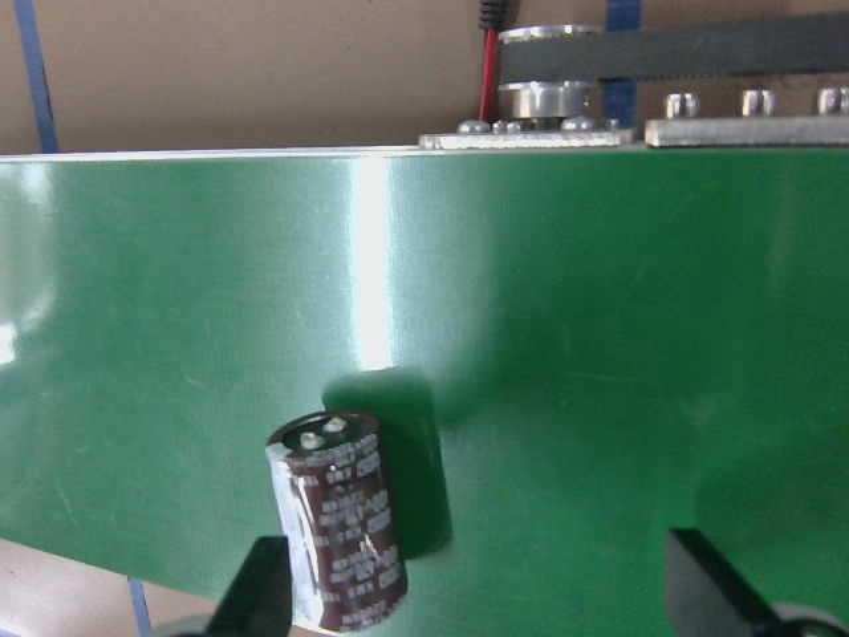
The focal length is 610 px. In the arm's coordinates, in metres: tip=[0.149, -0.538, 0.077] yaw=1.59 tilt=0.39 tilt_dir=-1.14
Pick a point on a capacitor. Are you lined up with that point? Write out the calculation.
Capacitor: at (328, 471)
Spot straight below the gripper: (484, 523)
Error right in the image ≈ -0.034 m
Error up in the image ≈ 0.023 m
Image right, in the arm's axes = (cos(yaw), sin(yaw)) = (cos(1.59), sin(1.59)) = (-0.019, 1.000)
Image up, in the arm's axes = (-sin(yaw), cos(yaw)) = (-1.000, -0.019)
Move = error right * image right + error up * image up = -0.034 * (-0.019, 1.000) + 0.023 * (-1.000, -0.019) = (-0.022, -0.034) m
Goal = tip + move = (0.149, -0.538) + (-0.022, -0.034) = (0.127, -0.572) m
Distance to move = sqrt((-0.022)^2 + (-0.034)^2) = 0.040 m
Lined up (within 0.02 m)? 0.040 >= 0.02, so no
